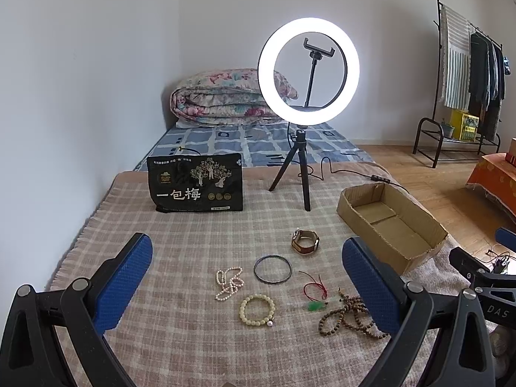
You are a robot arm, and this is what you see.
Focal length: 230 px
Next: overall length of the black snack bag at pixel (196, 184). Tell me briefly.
Estimated 23.7 centimetres.
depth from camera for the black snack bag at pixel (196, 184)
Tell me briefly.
Around 55.8 centimetres.
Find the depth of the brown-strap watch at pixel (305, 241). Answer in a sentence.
That's 47.0 centimetres.
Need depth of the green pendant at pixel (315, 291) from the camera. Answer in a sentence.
The depth is 35.1 centimetres.
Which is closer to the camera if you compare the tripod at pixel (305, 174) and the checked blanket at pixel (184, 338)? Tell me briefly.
The checked blanket, by the look of it.
